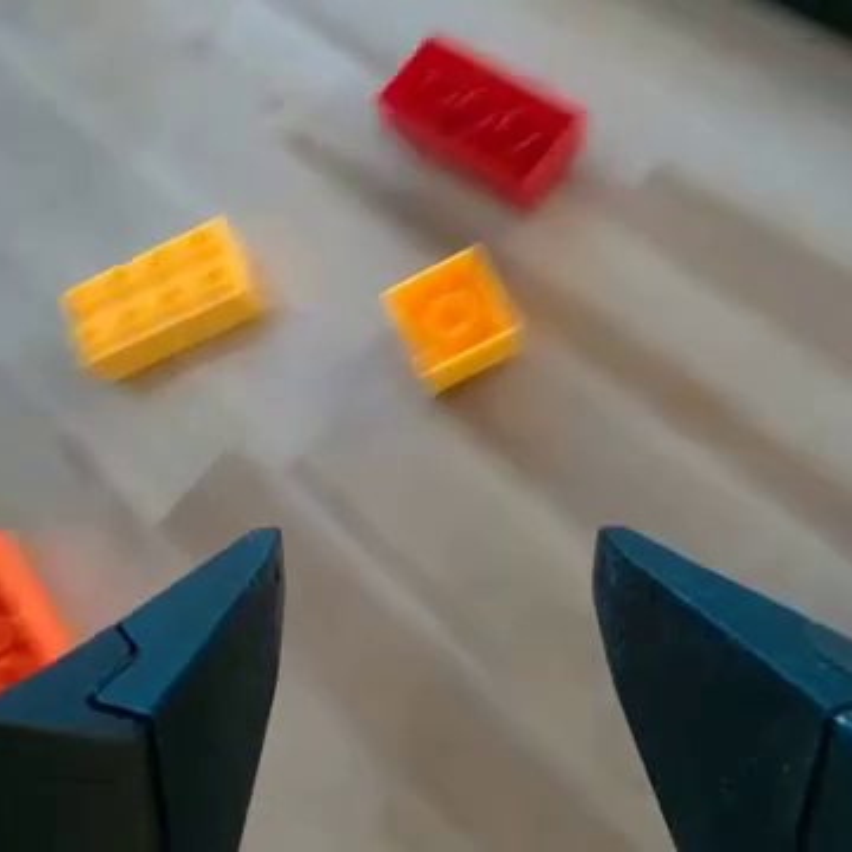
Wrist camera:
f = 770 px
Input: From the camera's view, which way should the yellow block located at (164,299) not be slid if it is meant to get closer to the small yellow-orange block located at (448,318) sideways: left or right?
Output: Left
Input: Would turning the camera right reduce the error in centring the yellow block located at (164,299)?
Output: No
